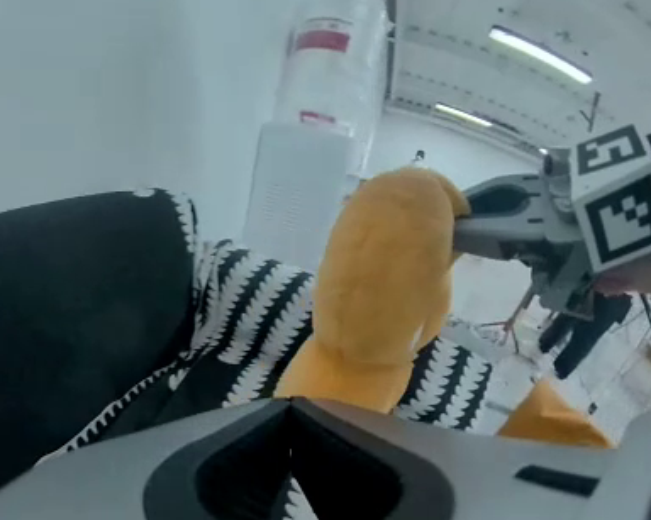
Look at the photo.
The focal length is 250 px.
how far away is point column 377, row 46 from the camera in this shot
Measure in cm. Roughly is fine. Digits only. 67
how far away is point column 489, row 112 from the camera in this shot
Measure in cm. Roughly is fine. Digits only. 423
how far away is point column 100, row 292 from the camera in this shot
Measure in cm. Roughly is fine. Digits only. 25
